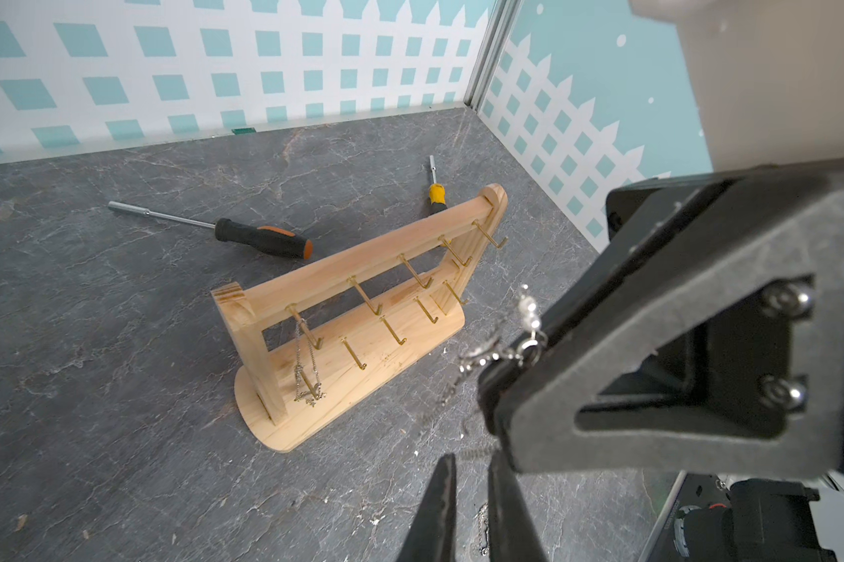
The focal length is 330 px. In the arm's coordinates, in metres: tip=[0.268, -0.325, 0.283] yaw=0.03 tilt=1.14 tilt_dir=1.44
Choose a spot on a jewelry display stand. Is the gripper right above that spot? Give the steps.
Jewelry display stand: pixel (381, 357)
Going straight down, the gripper lands at: (471, 478)
Error right in the image ≈ -0.017 m
Error up in the image ≈ 0.150 m
Image right, in the arm's axes = (cos(yaw), sin(yaw)) = (cos(0.03), sin(0.03)) = (1.000, 0.030)
Image up, in the arm's axes = (-sin(yaw), cos(yaw)) = (-0.030, 1.000)
Move = error right × image right + error up × image up = -0.017 × (1.000, 0.030) + 0.150 × (-0.030, 1.000) = (-0.022, 0.149) m
New position = tip + move = (0.268, -0.325) + (-0.022, 0.149) = (0.246, -0.176) m
Length of the move = √((-0.022)² + 0.149²) = 0.151 m
Lined up (within 0.02 m)? 0.151 ≥ 0.02, so no
